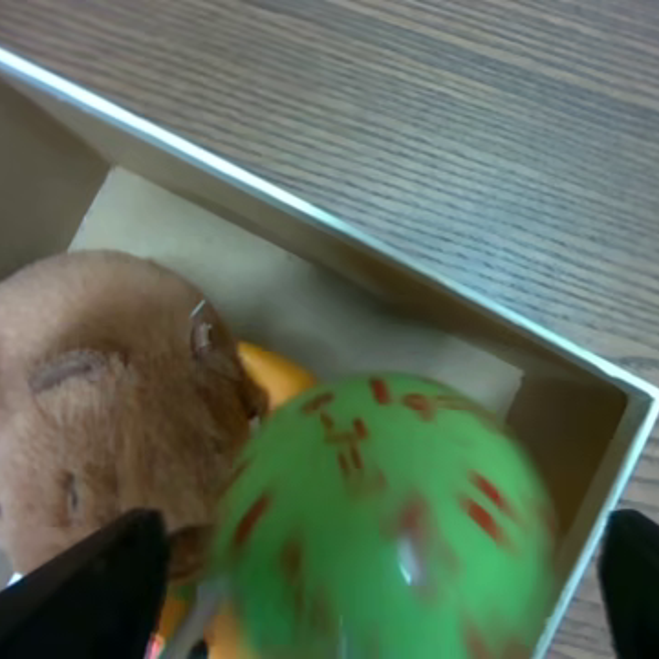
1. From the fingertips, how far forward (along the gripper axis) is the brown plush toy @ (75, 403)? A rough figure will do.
About 4 cm.
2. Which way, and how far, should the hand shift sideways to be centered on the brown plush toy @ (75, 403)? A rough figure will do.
7 cm to the left.
